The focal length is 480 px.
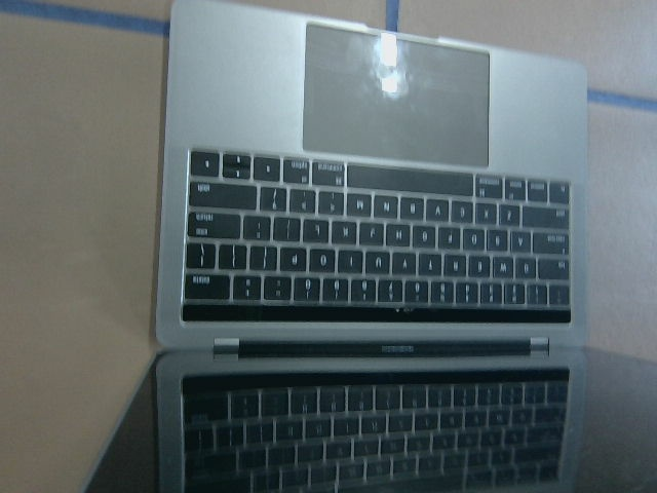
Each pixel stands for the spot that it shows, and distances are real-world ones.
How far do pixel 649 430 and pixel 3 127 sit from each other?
38.1 centimetres

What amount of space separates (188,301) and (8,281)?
0.330 ft

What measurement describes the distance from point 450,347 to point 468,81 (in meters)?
0.189

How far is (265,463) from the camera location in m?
0.186

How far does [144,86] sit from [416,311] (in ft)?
0.743

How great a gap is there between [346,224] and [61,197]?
0.173 meters

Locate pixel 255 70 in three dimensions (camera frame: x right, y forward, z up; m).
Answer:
(-0.047, 0.305, 0.114)

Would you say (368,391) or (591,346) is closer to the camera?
(368,391)

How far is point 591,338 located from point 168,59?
0.361 m

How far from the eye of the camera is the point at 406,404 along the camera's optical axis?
0.806 ft

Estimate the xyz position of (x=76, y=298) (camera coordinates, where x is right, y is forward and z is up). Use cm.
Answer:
(-14.9, 28.1, -2.9)

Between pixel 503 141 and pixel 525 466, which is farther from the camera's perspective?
pixel 503 141

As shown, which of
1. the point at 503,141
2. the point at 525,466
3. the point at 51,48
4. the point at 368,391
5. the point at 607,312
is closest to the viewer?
the point at 525,466

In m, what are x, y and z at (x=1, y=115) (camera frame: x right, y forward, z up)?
(-0.190, 0.276, 0.078)

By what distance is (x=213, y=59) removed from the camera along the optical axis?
0.298 metres

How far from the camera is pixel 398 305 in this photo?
320 millimetres

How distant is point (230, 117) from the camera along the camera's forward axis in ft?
0.982

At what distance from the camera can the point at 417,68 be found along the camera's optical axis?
13.12 inches

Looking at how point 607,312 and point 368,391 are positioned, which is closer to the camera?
point 368,391

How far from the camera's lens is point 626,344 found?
0.376 metres

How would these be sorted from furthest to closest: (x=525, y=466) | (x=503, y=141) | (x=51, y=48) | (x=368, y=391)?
(x=503, y=141), (x=51, y=48), (x=368, y=391), (x=525, y=466)

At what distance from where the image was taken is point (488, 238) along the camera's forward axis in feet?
1.114

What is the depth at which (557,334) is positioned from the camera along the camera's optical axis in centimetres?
35.0
